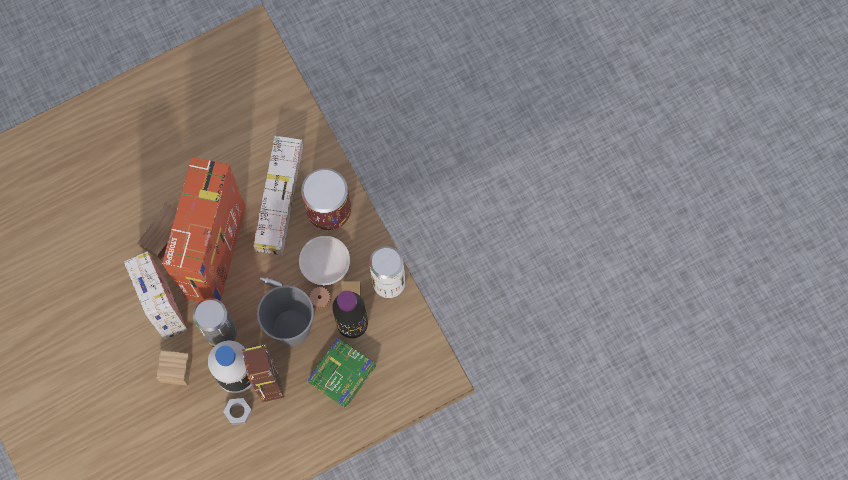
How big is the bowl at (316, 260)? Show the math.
Actual size ≈ 8.2 cm
Edge pixels: (299, 260), (349, 260)
Size in pixels = 349 - 299 = 50 px
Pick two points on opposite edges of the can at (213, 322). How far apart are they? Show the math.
Actual size ≈ 4.9 cm
Edge pixels: (200, 330), (228, 314)
Size in pixels = √((228 - 200)² + (330 - 314)²) = 32 px
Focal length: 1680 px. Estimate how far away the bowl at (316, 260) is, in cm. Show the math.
Distance = focal length · actual size / size in pixels = 1680 · 8.2 / 50 = 275.5 cm
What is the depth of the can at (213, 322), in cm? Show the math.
Distance = focal length · actual size / size in pixels = 1680 · 4.9 / 32 = 257.2 cm
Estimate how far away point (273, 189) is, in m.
2.749
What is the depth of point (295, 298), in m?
2.672
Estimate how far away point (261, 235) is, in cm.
272.8
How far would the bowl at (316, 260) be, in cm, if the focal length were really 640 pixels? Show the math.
Distance = focal length · actual size / size in pixels = 640 · 8.2 / 50 = 105.0 cm
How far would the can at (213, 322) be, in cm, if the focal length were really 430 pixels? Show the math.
Distance = focal length · actual size / size in pixels = 430 · 4.9 / 32 = 65.8 cm
